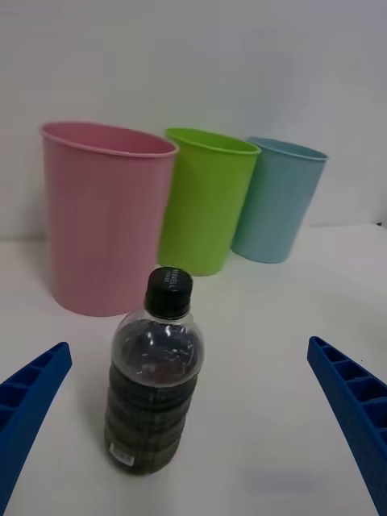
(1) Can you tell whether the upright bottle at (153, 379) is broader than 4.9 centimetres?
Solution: yes
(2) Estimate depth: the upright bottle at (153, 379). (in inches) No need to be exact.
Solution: It's 8 inches away.
